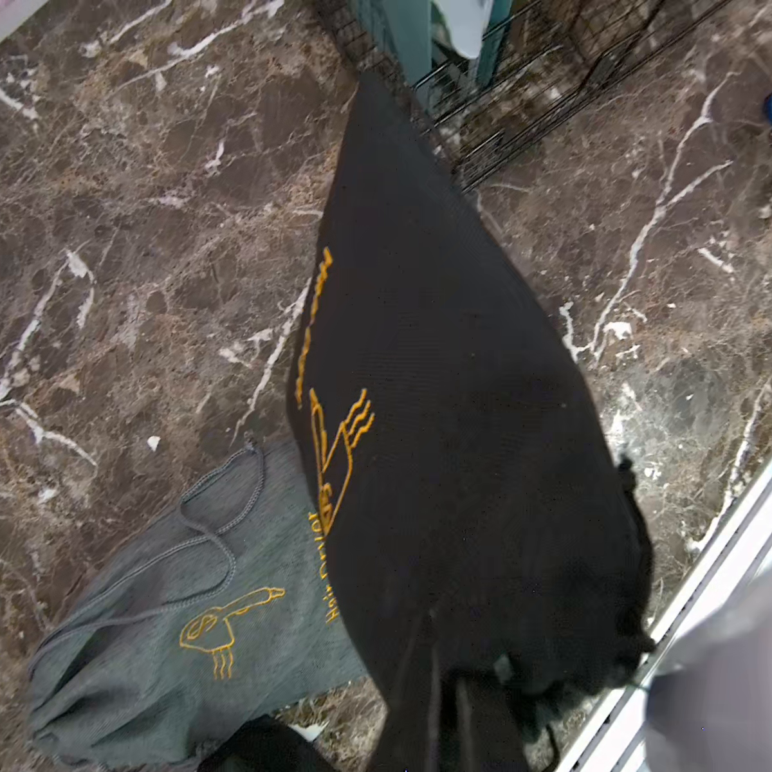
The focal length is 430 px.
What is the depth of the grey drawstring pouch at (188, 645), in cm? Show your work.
Real size ≈ 14.8 cm
Edges: (135, 538), (232, 732)
Size in the image = sqrt((232 - 135)^2 + (732 - 538)^2) = 217 px
Depth = focal length * real size / size in the image = 430 * 14.8 / 217 = 29.3 cm
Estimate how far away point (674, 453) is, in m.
0.396
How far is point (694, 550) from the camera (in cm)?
39.4
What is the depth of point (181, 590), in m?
0.250
